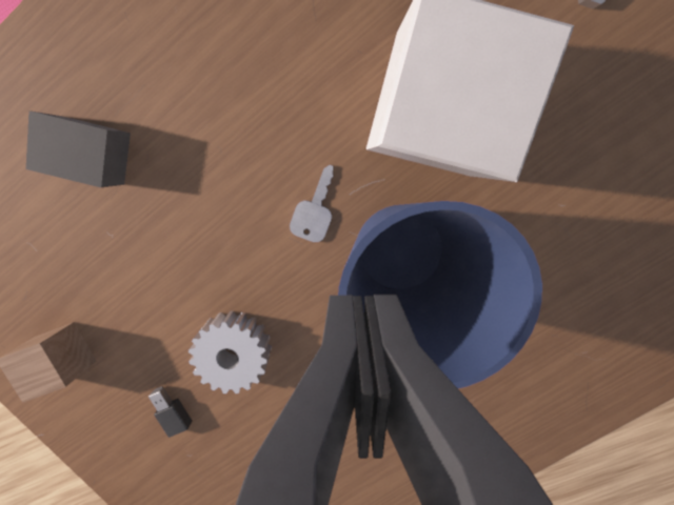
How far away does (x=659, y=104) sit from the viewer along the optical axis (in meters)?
0.206

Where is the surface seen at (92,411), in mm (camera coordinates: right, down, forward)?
(-162, 105, 248)

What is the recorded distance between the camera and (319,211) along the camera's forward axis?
214 millimetres

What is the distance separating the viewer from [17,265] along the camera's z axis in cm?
22.4

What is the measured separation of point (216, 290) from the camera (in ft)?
0.749

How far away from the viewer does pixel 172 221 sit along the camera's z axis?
0.218 metres

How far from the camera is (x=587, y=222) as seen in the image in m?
0.220

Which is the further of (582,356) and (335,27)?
(582,356)

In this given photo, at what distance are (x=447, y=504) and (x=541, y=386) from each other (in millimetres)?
208

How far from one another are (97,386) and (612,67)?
0.349m

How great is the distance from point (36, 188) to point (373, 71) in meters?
0.200

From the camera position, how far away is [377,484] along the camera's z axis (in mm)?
262

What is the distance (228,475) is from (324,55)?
270 mm

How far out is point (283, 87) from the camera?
0.662 feet

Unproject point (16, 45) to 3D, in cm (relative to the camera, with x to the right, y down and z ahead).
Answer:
(-16.9, -10.9, 19.5)

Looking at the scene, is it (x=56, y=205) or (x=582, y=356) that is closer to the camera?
(x=56, y=205)
